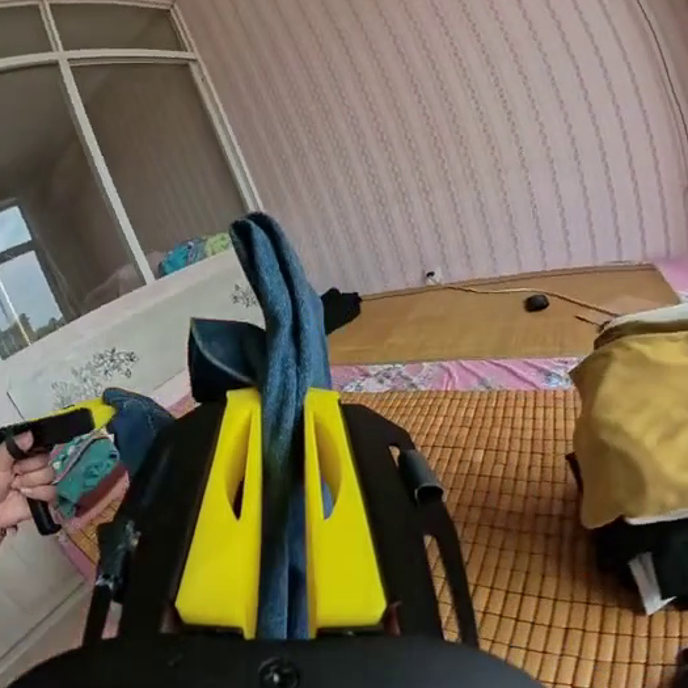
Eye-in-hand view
[request] Judge whether the surface at (393, 524) lies more than 0.13 meters away from the camera. Write 1 for yes and 0 for no.
[reply] 0
[request] Estimate, in the real 3D scene, the distance from the surface at (549, 258) to the surface at (434, 102). Answer in m. A rough figure will do. Leave out the unit.
[reply] 0.9
[request] Identify the one closer to the camera: the surface at (218, 541) or the surface at (143, 654).
[reply] surface at (143, 654)
[request] How far away does the surface at (549, 258) sit from the point where this was shot (m)? A rough figure will do. Leave out the unit.
[reply] 1.7
[request] Under 0.7 meters from the camera, the surface at (434, 102)? Write 1 for yes and 0 for no.
[reply] 0
[request] Estimate, in the real 3D scene, the distance from the surface at (354, 207) to the surface at (143, 654). Answer in m. A rough figure will do. Leave out the unit.
[reply] 2.1
[request] depth of the surface at (215, 300)
Answer in m. A rough figure will do. Leave out the unit.
[reply] 1.8
